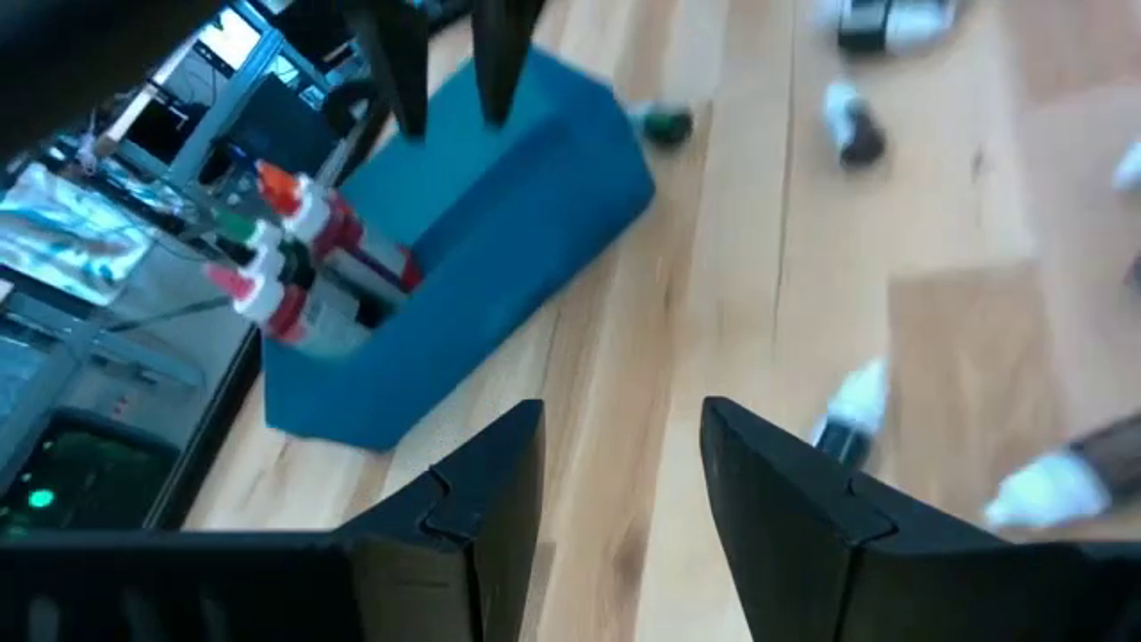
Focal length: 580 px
How wide is the white cap at (1052, 493) where the fingers would close on it?
A grasp on the white cap at (1052, 493) requires a jaw opening of about 17 mm.

Please tell me the depth of the white cap at (1052, 493) as seen from the camera.
The white cap at (1052, 493) has a depth from the camera of 152 mm.

